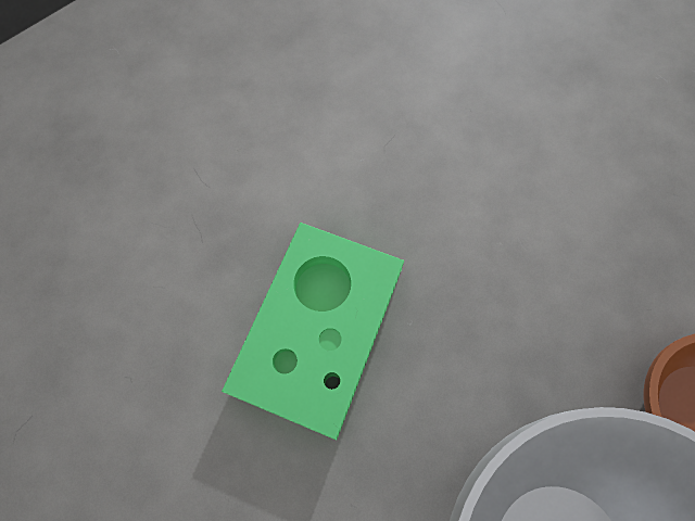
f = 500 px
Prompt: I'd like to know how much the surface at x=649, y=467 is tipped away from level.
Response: 62 deg

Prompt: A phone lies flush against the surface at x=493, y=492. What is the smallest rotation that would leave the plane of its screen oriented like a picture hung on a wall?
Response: 41 deg

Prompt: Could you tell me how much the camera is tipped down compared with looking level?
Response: 71 deg

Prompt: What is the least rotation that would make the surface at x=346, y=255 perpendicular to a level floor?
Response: 90 deg

